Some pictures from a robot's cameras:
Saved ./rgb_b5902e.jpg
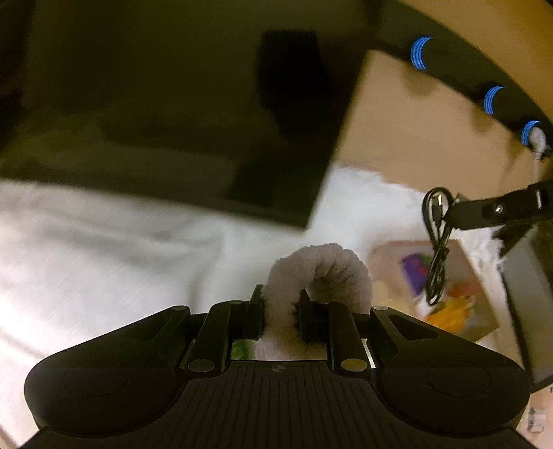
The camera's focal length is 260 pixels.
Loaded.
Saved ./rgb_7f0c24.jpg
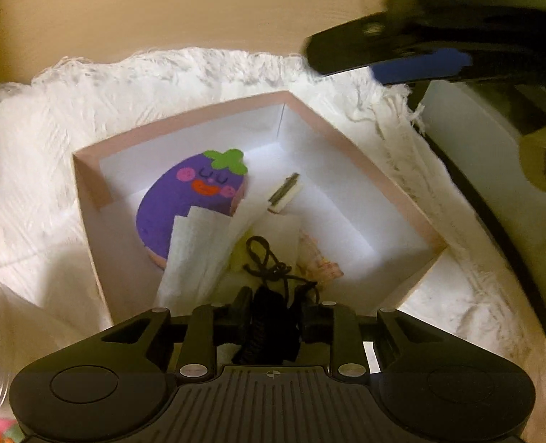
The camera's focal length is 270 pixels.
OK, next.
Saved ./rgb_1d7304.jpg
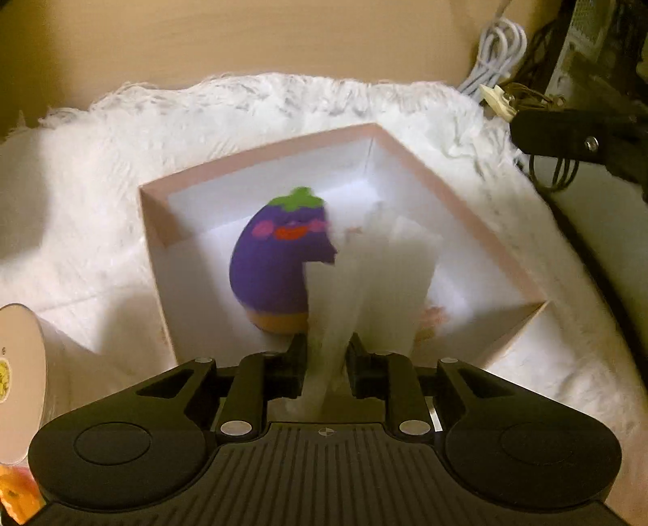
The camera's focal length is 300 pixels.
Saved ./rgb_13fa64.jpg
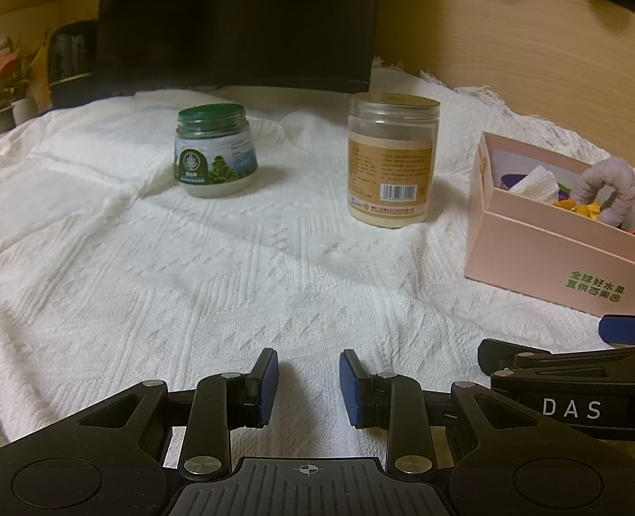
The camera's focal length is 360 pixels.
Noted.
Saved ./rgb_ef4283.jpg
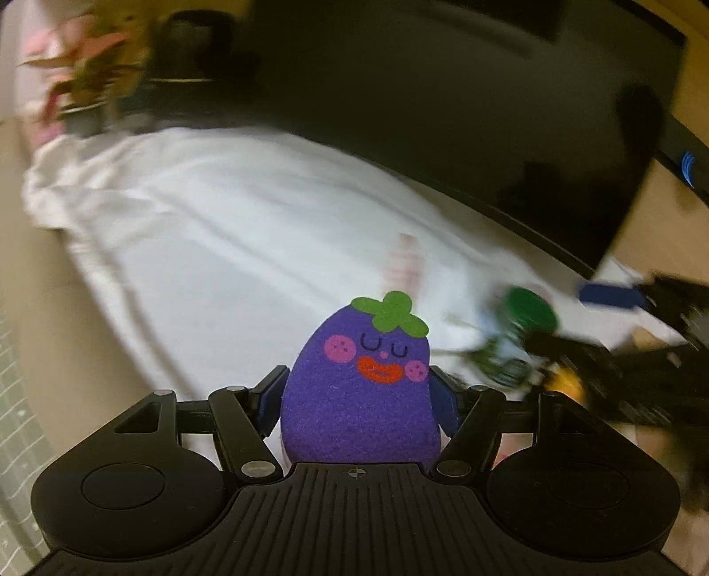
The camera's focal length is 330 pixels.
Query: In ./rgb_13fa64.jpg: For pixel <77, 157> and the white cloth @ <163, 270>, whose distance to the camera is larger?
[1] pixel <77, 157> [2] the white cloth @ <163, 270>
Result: [1] pixel <77, 157>
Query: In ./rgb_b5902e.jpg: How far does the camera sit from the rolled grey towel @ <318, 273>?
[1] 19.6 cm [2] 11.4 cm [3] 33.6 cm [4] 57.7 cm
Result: [2] 11.4 cm
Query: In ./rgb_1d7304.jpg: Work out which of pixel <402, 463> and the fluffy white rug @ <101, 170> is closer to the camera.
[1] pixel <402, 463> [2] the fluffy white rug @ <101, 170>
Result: [1] pixel <402, 463>
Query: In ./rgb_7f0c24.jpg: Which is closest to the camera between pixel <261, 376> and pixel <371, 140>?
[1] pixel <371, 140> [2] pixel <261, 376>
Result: [2] pixel <261, 376>
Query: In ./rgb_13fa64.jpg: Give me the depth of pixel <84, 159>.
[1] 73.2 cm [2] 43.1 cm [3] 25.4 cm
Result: [2] 43.1 cm
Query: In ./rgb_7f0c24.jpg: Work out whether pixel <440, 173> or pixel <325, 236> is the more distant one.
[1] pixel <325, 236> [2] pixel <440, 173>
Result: [2] pixel <440, 173>
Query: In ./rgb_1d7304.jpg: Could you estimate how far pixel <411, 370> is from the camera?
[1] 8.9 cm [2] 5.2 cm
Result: [1] 8.9 cm
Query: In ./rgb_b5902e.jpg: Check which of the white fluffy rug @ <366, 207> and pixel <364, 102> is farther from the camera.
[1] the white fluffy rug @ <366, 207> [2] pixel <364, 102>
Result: [1] the white fluffy rug @ <366, 207>
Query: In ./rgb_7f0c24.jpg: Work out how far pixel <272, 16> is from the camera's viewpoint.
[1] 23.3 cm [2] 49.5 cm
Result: [1] 23.3 cm
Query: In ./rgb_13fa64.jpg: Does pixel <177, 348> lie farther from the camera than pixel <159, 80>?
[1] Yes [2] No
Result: [2] No
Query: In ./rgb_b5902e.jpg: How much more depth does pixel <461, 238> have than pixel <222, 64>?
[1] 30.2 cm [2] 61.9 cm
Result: [1] 30.2 cm
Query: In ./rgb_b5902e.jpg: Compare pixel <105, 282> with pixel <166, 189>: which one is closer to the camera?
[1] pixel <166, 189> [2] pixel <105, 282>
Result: [2] pixel <105, 282>
